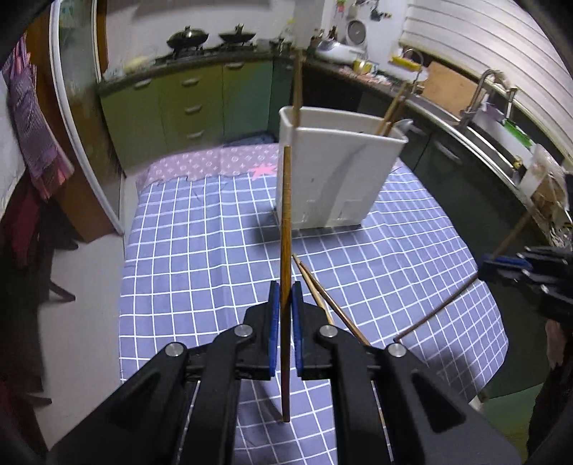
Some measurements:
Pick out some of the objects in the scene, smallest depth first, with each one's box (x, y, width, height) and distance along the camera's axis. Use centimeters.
1. white plastic container: [275, 107, 133, 122]; 23.3 cm
2. kitchen sink: [410, 95, 50, 32]; 73.0 cm

